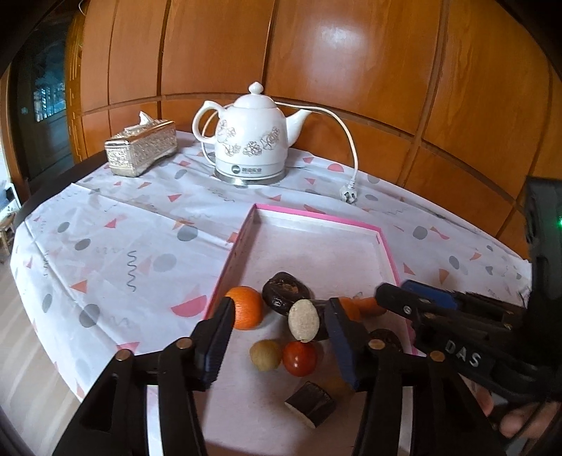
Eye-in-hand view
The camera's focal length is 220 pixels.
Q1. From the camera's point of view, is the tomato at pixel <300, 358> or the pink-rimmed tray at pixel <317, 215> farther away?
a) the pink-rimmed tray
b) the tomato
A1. a) the pink-rimmed tray

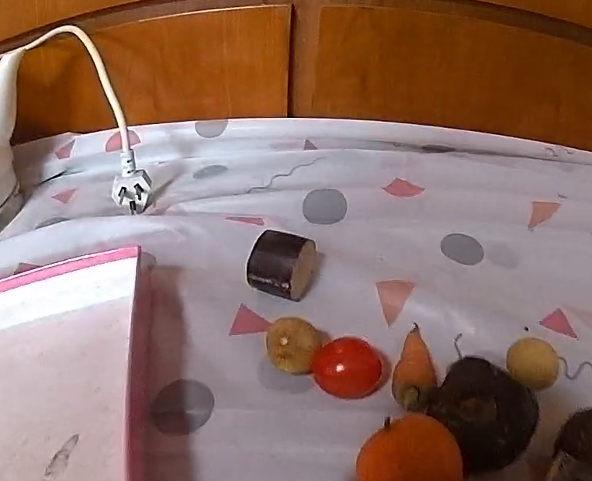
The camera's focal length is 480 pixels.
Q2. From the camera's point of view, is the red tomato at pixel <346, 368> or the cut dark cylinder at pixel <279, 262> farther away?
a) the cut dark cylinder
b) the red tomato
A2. a) the cut dark cylinder

